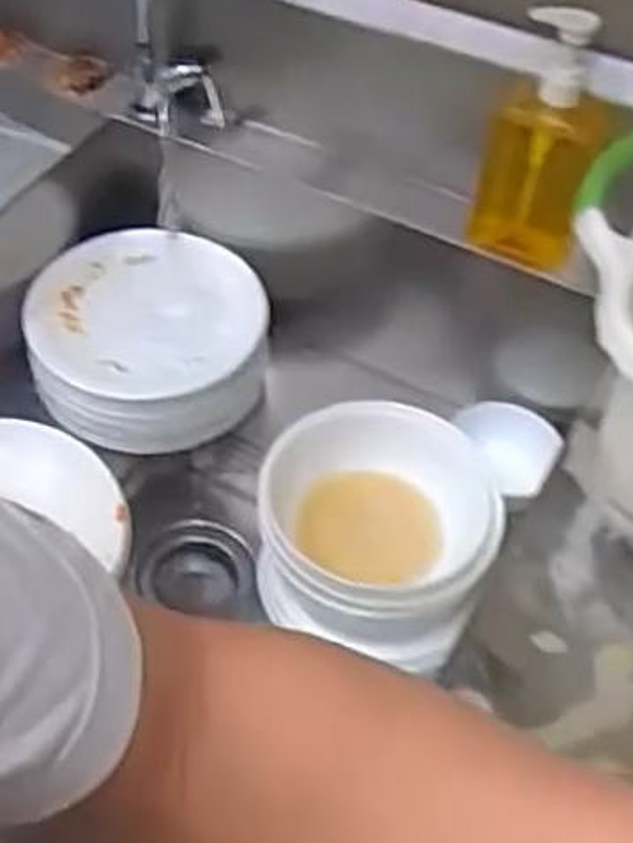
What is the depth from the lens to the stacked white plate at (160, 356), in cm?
109.3
